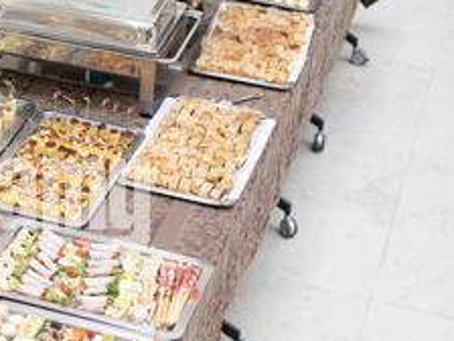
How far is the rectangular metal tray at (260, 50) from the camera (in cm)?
317.2
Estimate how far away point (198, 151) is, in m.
2.846
